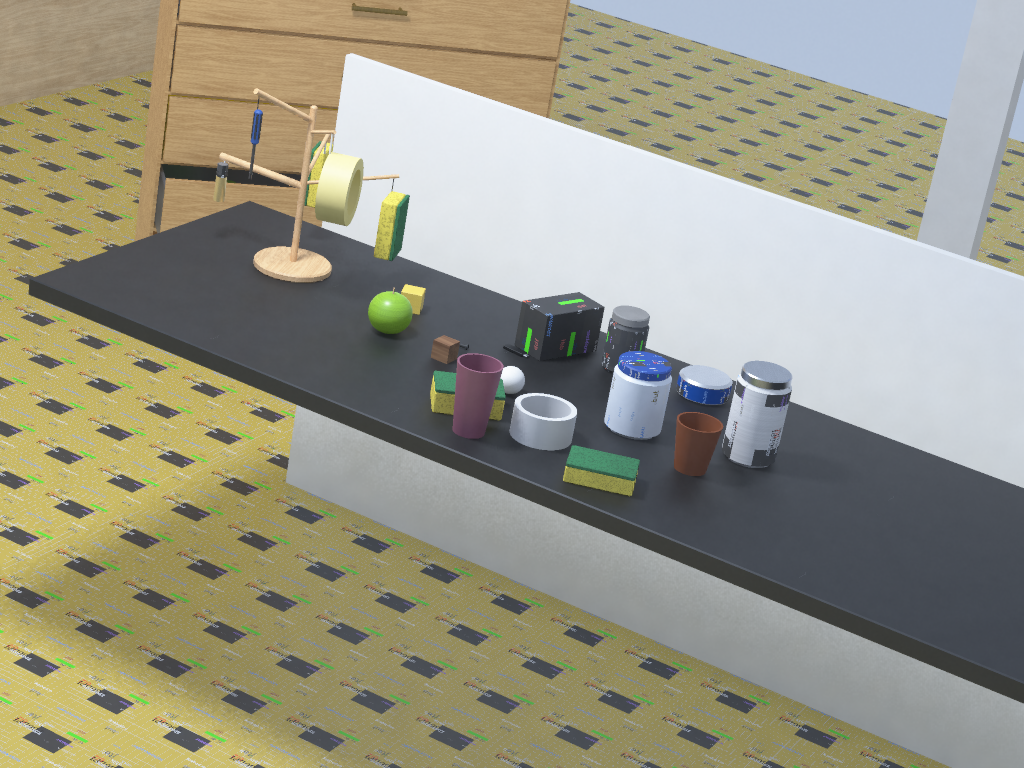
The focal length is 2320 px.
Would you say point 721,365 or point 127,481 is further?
point 127,481

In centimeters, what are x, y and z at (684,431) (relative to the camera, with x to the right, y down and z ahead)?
(25.0, 6.9, 336.8)

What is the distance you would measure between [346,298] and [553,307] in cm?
35.2

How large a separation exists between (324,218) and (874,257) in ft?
3.011

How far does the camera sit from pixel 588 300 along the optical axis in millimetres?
3752

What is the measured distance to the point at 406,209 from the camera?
3.844m

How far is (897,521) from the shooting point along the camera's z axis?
3.371 meters

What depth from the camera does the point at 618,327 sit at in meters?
3.665

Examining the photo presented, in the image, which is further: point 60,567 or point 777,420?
point 60,567

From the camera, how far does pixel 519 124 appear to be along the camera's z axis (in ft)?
13.587

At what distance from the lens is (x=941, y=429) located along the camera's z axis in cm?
389.6

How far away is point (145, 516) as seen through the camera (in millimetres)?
4412

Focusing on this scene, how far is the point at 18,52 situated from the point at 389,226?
2.936 meters

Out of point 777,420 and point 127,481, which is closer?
point 777,420

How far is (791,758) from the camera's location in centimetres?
400.3

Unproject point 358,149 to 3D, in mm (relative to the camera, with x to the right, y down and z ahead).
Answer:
(-286, -437, 4329)

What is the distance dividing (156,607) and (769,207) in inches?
50.53
